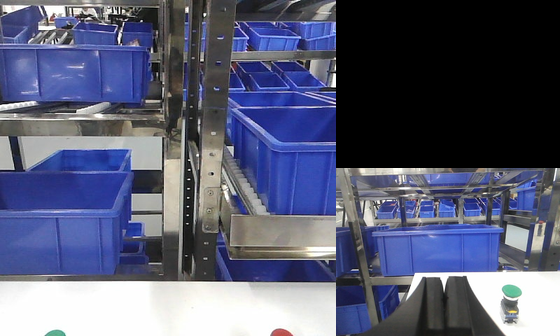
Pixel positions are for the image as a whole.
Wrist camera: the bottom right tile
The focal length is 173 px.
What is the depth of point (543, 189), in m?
0.548
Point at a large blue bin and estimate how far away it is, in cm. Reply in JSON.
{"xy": [437, 250], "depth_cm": 61.8}
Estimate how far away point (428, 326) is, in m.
0.074
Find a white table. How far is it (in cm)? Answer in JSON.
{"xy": [532, 283], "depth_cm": 48.4}
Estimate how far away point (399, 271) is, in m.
0.644
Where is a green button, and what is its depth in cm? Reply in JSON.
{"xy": [510, 303], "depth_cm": 35.2}
